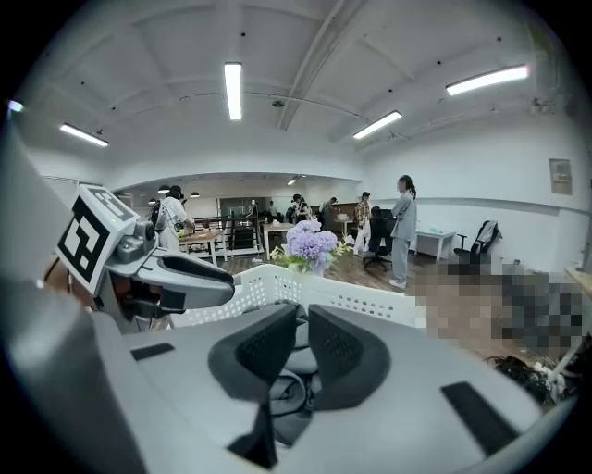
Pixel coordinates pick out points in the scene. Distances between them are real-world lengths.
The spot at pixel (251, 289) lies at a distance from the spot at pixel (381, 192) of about 4.79 meters.
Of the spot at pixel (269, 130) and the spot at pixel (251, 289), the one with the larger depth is the spot at pixel (269, 130).
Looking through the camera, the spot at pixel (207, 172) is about 2.96 meters away.
